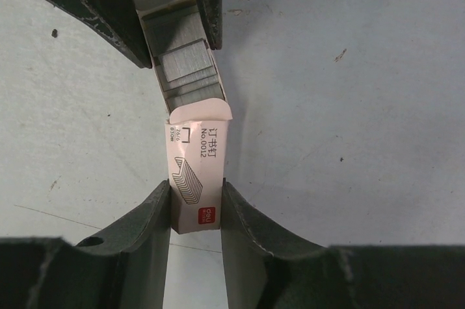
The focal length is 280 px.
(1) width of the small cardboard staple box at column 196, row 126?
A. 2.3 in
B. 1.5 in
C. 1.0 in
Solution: C
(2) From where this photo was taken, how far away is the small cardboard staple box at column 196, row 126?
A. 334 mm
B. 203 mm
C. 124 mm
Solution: C
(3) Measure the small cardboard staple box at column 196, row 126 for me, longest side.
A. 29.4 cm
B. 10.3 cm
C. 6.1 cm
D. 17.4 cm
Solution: C
